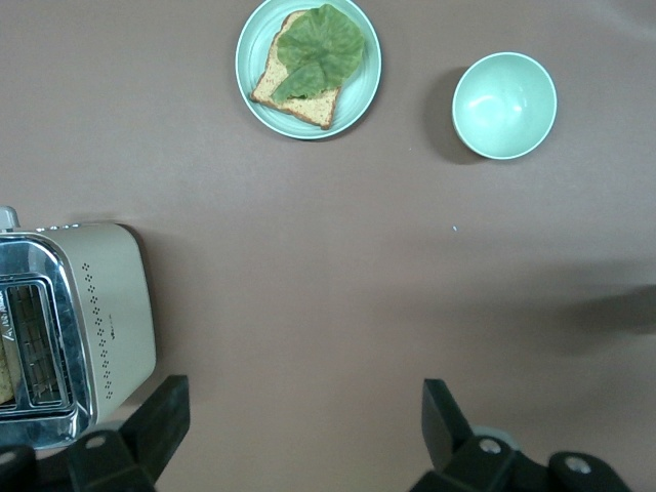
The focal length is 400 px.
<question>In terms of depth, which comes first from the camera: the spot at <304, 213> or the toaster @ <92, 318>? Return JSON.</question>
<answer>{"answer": "toaster @ <92, 318>"}</answer>
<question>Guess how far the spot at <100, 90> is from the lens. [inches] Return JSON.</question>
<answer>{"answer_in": 22.3}</answer>
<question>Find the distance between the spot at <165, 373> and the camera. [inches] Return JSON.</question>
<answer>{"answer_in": 24.6}</answer>
